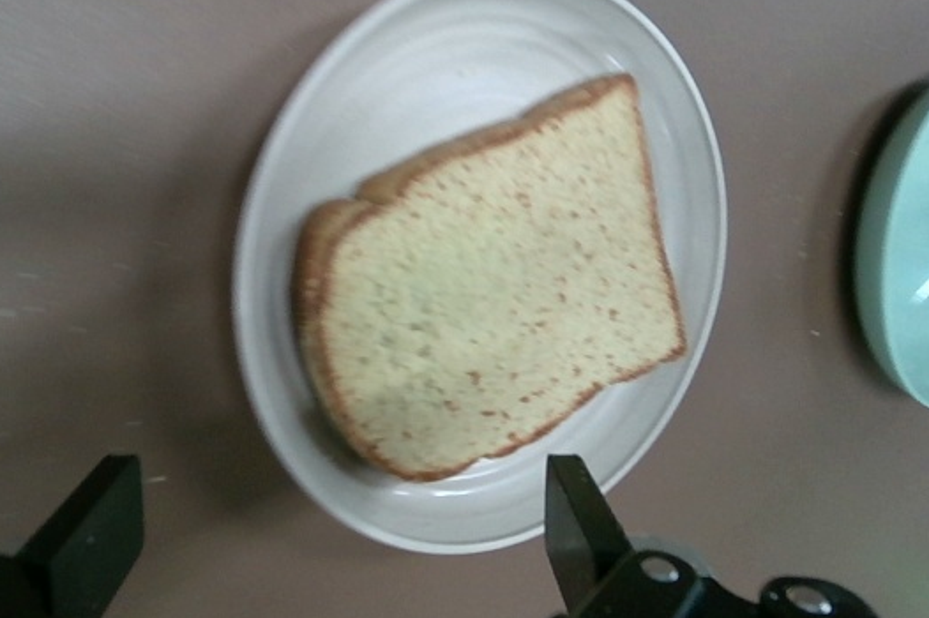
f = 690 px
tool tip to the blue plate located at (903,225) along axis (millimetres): 227
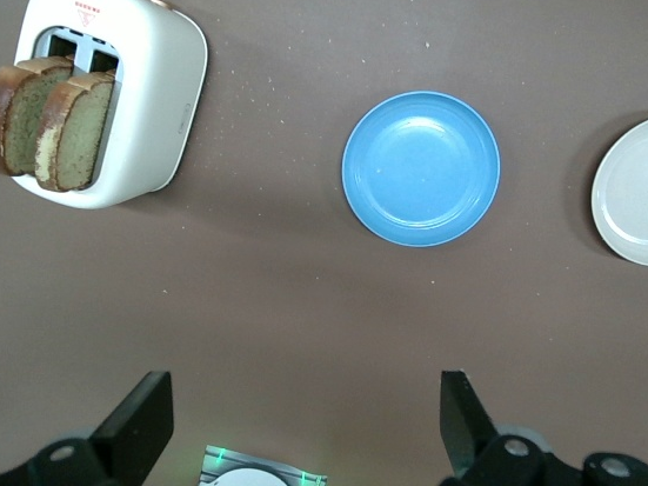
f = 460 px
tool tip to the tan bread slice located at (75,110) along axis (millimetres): 228
